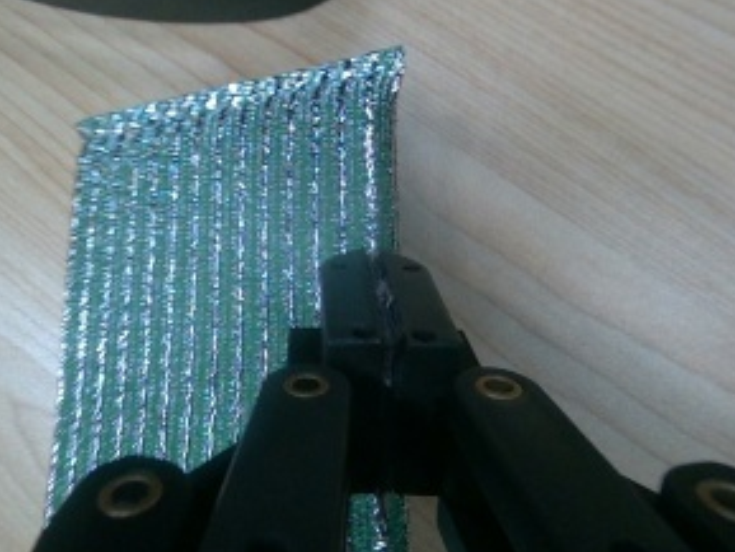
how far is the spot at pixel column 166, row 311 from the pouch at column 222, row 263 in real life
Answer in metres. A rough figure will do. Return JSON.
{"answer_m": 0.02}

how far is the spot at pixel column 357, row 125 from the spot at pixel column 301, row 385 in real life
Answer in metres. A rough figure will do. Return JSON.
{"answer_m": 0.08}

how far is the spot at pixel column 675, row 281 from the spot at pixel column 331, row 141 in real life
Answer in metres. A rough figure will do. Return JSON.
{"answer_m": 0.09}

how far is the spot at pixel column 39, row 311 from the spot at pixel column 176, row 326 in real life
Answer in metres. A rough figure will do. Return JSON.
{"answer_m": 0.05}

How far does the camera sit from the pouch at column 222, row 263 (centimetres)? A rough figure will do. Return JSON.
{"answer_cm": 13}

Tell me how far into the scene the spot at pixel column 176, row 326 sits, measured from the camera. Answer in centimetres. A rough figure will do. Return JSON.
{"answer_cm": 13}

